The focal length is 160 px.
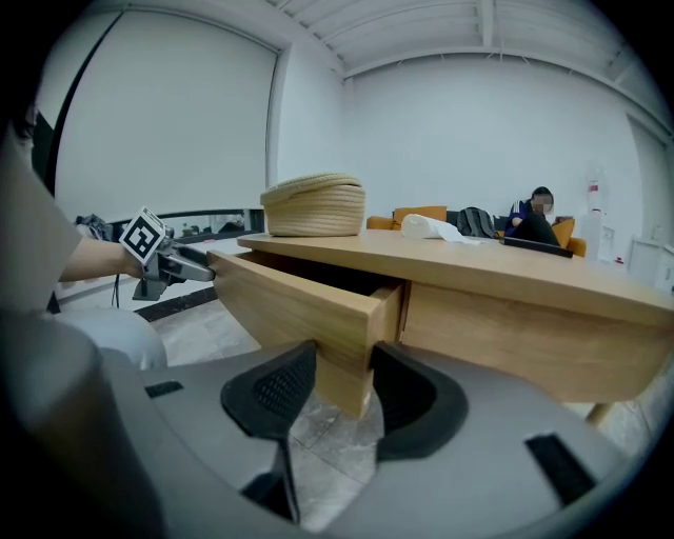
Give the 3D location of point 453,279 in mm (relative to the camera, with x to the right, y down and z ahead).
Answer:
(70, 8, 86)

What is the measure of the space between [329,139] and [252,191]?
3.641 ft

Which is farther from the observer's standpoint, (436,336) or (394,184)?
(394,184)

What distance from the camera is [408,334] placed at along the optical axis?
15.1cm

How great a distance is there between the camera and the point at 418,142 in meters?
1.338

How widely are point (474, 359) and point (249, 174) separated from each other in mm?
1578

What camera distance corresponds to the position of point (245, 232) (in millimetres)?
1340

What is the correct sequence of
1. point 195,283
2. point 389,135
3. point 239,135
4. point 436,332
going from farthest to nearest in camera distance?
point 389,135, point 239,135, point 195,283, point 436,332

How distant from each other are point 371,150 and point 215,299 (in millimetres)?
2181

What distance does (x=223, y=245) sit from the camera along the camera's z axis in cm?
97.5

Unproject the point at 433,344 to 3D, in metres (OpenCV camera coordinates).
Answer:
(0.091, 0.077, 0.134)

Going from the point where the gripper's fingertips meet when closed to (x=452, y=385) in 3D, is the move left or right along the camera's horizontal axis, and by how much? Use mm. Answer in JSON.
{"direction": "right", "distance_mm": 53}

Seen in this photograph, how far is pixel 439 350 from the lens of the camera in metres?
0.130

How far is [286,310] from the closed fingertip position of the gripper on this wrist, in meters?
0.039

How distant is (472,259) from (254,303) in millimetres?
189

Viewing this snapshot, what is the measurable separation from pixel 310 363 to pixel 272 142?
5.449 feet

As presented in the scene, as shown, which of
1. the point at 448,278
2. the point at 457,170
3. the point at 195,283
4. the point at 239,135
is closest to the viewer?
the point at 448,278

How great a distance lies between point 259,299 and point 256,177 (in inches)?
56.89

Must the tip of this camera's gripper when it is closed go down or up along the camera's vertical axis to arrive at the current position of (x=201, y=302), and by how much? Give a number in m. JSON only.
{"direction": "down", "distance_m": 0.191}

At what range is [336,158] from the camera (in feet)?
5.602

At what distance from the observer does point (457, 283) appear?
85 millimetres

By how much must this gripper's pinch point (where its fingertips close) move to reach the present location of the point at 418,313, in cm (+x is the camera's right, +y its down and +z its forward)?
(8.0, -0.9, 3.1)

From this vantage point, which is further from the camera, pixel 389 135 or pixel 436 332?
pixel 389 135

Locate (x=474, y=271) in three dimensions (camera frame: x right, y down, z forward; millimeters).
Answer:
(79, 3, 78)

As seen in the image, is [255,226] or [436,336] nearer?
[436,336]

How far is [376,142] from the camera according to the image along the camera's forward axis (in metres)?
1.589

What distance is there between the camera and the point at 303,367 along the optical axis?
0.085m
